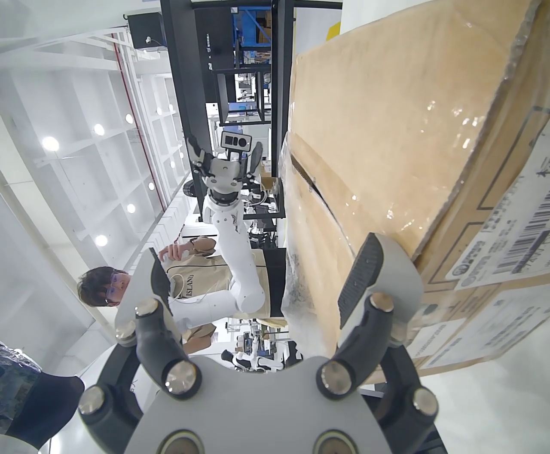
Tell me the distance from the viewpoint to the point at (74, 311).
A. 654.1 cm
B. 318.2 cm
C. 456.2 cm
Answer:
B
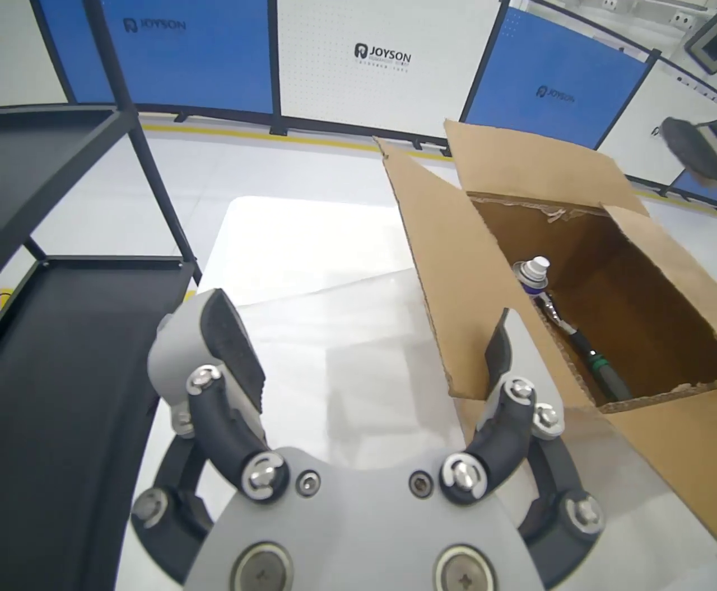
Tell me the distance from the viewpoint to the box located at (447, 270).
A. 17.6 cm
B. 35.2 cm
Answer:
A
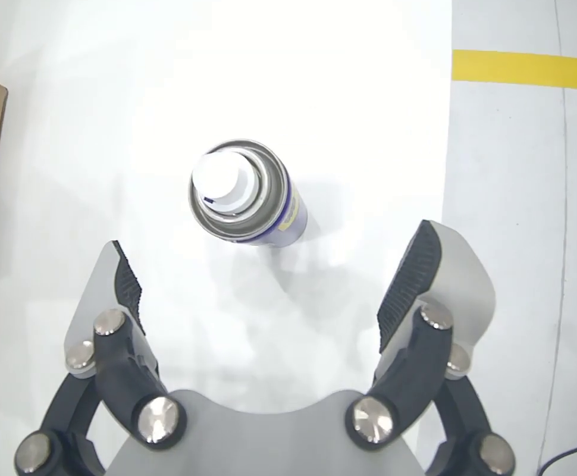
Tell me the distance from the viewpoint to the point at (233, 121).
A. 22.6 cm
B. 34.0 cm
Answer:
A
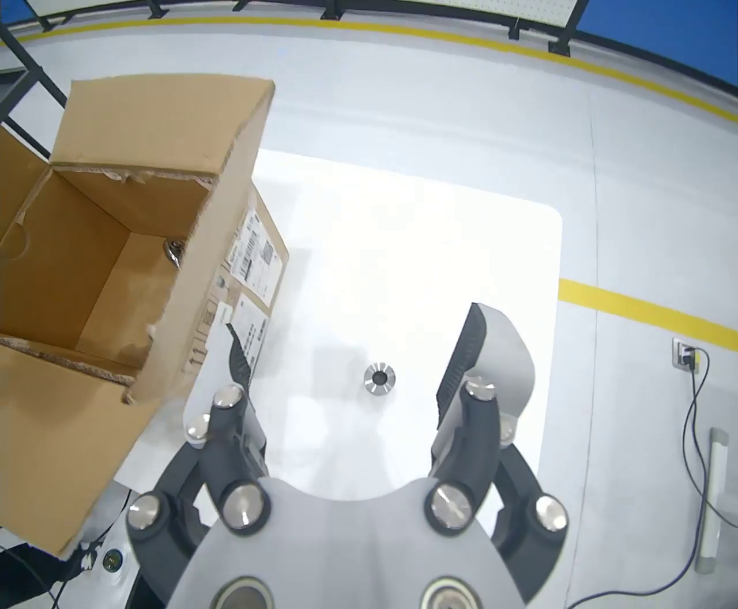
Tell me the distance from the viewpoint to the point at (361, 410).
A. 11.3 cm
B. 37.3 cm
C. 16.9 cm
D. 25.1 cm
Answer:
B
